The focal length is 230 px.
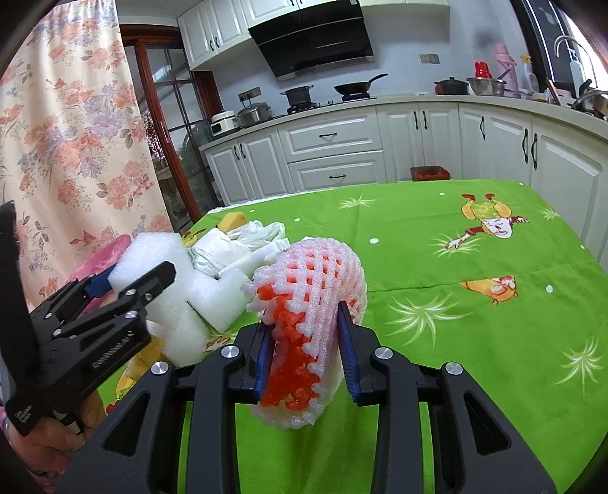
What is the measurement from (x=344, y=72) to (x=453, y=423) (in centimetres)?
225.7

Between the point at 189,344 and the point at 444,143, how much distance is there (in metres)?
1.734

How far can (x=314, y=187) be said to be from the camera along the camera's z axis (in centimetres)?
180.2

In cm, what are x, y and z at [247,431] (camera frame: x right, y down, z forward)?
(-4.6, 14.3, 14.1)

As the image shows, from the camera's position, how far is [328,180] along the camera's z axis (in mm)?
1731

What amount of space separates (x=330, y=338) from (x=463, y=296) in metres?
0.171

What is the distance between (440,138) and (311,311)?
66.58 inches

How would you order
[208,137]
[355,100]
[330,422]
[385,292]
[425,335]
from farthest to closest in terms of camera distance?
[208,137]
[355,100]
[385,292]
[425,335]
[330,422]

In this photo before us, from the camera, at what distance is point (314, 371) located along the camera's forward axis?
8.8cm

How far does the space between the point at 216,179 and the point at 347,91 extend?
1.391 meters

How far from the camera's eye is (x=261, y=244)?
31.2 centimetres

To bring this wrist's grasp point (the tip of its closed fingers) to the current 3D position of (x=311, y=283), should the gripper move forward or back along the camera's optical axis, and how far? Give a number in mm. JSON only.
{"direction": "back", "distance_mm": 24}

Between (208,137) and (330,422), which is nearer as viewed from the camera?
(330,422)

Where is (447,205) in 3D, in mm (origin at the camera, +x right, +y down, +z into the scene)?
(234, -75, 330)

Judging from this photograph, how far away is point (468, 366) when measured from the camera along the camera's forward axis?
0.135 m

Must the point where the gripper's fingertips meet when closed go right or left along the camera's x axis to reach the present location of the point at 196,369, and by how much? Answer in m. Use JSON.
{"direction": "left", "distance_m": 0.040}

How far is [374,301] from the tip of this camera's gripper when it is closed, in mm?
115

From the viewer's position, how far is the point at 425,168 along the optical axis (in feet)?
4.642

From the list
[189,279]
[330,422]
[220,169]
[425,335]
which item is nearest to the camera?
[330,422]

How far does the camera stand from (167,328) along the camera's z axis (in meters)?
0.182

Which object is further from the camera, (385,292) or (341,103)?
(341,103)

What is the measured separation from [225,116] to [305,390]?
2.258 metres

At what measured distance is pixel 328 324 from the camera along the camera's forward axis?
9.9 centimetres

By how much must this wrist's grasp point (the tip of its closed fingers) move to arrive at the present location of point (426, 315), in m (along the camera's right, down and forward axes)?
(0.110, 0.022, 0.059)

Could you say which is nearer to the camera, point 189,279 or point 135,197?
point 189,279

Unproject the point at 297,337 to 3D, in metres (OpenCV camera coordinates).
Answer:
(-0.003, 0.035, 0.090)

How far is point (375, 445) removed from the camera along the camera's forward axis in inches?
4.44
